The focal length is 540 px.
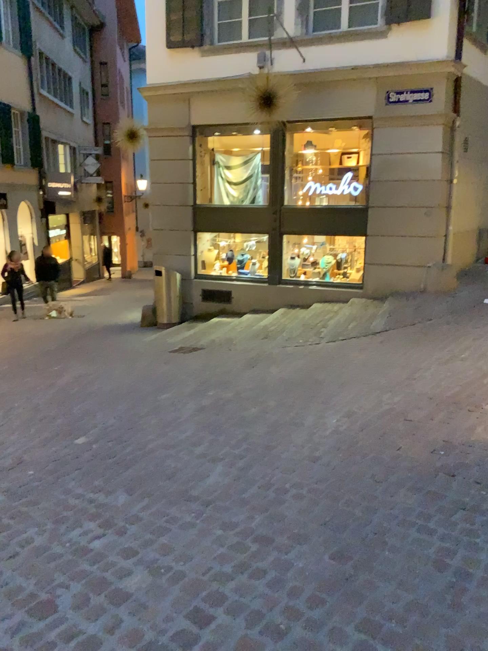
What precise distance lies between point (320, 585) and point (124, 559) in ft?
2.72

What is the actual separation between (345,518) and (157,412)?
83.3 inches

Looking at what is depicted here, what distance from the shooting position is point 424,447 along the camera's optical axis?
10.9 ft

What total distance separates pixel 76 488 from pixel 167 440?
0.80 meters

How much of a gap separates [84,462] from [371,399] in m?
2.24

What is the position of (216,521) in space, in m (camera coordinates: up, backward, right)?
(-0.97, -2.59, -0.13)

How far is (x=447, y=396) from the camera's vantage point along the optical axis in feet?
13.9

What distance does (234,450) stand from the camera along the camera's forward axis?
3.44 m

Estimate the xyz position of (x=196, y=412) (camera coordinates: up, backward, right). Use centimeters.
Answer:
(-74, -425, -37)

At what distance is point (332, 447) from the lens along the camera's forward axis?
3.39 metres

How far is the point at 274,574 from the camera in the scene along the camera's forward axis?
2.16m

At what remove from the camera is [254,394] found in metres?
4.66

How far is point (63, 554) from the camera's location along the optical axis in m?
2.35

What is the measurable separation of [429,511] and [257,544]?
880mm

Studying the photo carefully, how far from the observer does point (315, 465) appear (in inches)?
124

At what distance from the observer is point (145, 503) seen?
110 inches

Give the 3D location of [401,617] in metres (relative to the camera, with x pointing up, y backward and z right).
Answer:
(-1.06, -1.91, 0.56)
